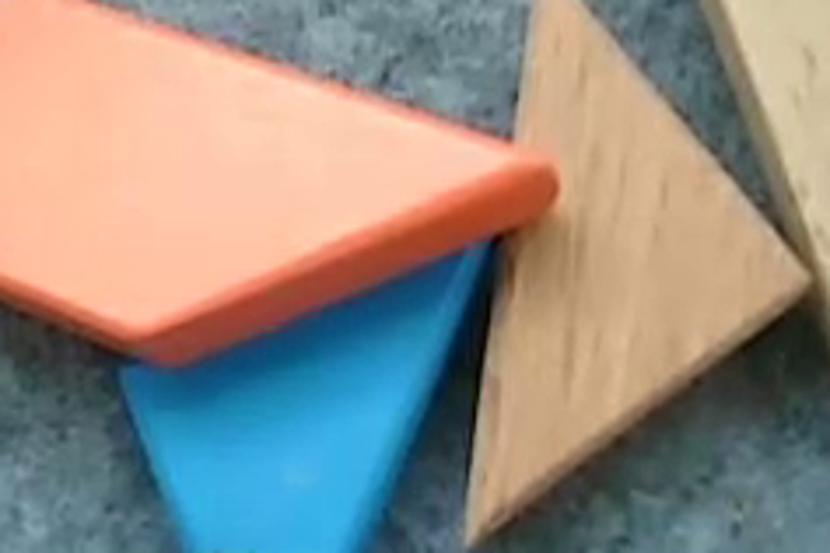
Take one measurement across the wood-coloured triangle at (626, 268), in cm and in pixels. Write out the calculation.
Actual size ~ 2.3 cm
Edges: (501, 251), (803, 293)
Size in the image = sqrt((803 - 501)**2 + (293 - 251)**2) = 305 px
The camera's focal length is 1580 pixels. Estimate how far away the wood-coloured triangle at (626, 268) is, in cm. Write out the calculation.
Depth = focal length * actual size / size in the image = 1580 * 2.3 / 305 = 11.9 cm
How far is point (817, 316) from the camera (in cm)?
12.8
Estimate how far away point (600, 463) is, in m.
0.129
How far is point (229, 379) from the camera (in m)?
0.126
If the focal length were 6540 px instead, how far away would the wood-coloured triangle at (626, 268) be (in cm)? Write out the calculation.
Depth = focal length * actual size / size in the image = 6540 * 2.3 / 305 = 49.3 cm
